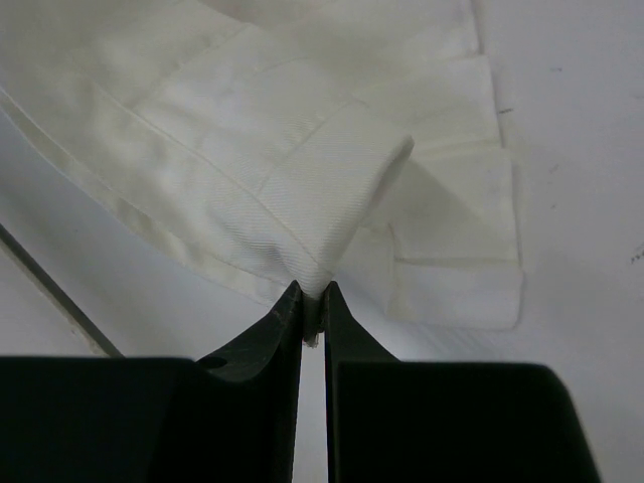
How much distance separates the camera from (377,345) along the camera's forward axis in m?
0.087

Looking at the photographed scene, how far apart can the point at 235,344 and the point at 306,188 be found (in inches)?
2.49

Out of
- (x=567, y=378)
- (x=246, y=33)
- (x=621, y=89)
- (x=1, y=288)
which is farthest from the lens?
(x=1, y=288)

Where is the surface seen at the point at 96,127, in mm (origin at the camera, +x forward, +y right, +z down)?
(178, -107, -51)

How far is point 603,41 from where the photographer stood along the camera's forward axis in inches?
8.93

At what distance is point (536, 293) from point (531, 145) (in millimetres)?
94

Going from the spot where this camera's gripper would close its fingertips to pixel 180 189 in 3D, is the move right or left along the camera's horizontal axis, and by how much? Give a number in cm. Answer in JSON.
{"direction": "left", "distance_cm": 5.4}

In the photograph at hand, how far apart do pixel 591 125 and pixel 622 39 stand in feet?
0.161

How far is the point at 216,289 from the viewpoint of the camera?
0.308m

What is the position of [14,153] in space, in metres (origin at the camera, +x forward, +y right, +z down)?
(0.340, -0.276, -0.074)

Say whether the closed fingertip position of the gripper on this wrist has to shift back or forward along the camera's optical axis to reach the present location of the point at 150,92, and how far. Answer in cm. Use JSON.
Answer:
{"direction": "forward", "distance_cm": 2.0}

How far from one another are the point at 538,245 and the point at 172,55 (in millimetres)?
232

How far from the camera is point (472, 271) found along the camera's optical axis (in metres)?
0.260

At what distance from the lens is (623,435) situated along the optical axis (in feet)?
0.820

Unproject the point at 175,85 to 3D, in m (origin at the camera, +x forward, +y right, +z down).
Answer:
(0.169, -0.067, -0.066)

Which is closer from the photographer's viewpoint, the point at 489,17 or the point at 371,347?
the point at 371,347

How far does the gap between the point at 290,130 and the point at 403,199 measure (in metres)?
0.135

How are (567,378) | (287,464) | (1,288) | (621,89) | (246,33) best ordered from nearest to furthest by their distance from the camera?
(287,464) → (246,33) → (621,89) → (567,378) → (1,288)

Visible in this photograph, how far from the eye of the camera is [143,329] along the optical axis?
33.0 centimetres

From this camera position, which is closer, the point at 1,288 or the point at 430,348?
the point at 430,348

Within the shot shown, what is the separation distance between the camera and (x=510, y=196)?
9.77 inches

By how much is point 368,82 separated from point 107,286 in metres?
0.269

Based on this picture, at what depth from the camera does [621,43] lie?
225mm

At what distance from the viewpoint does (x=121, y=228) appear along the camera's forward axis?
323mm

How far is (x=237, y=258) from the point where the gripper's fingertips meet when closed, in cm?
3.2

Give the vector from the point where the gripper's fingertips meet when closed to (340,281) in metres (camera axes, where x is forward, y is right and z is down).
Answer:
(0.133, 0.013, 0.011)

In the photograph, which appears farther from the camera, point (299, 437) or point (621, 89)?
point (621, 89)
